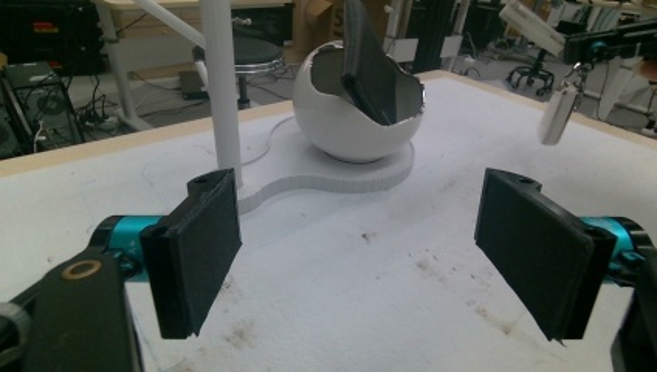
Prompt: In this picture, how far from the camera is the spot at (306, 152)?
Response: ~36.4 centimeters

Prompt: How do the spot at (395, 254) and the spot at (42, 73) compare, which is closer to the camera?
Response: the spot at (395, 254)

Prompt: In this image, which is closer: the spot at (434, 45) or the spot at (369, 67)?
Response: the spot at (369, 67)

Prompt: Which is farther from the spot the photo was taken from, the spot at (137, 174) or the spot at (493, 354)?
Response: the spot at (137, 174)

